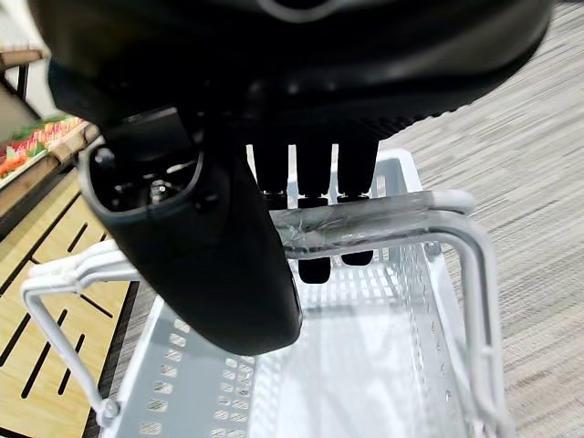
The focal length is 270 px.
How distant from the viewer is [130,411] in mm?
234

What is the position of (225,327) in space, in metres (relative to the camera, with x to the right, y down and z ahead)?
(-0.019, 0.028, 0.078)

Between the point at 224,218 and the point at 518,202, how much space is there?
111.9cm

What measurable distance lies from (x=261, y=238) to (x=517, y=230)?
1.008 meters

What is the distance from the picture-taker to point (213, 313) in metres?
0.074

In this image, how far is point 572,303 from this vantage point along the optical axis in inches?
24.26

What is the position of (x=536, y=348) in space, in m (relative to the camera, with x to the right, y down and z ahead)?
(0.526, 0.258, 0.587)

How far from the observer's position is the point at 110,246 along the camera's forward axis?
14.0 cm

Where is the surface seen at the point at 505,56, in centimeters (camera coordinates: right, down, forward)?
(4.0, -3.2, 5.1)

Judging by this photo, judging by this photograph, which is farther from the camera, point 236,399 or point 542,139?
point 542,139

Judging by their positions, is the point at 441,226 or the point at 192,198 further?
the point at 441,226

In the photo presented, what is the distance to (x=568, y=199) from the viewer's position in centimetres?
81.8

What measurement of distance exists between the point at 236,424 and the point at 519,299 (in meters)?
0.710

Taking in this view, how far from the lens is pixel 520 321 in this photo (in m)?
0.636

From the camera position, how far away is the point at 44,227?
959 millimetres

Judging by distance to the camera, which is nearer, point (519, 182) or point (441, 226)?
point (441, 226)

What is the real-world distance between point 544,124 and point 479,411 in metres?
1.468

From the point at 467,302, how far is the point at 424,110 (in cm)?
6.7

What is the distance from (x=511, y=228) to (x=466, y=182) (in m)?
0.292

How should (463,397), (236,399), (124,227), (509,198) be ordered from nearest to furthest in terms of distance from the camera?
(124,227) < (463,397) < (236,399) < (509,198)

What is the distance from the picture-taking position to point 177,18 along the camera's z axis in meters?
0.046

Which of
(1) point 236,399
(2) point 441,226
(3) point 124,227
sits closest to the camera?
(3) point 124,227

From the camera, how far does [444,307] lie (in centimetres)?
17.5
